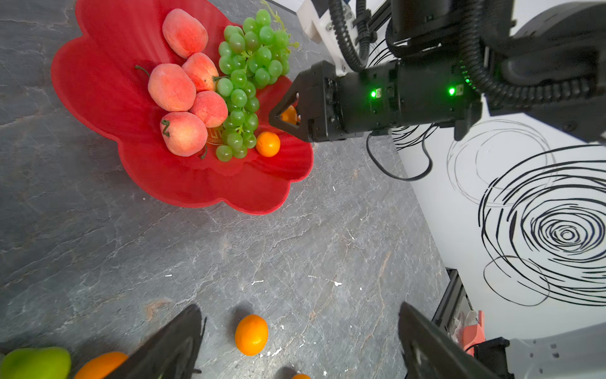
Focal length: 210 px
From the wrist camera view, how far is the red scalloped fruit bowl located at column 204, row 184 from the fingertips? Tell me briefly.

It measures 17.3 centimeters.

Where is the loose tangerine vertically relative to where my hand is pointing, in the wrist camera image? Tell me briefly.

Just 11.7 centimeters down.

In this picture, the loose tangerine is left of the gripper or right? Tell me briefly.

I'd say left.

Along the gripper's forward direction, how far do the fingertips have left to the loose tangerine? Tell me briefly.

6.0 centimeters in the pointing direction.

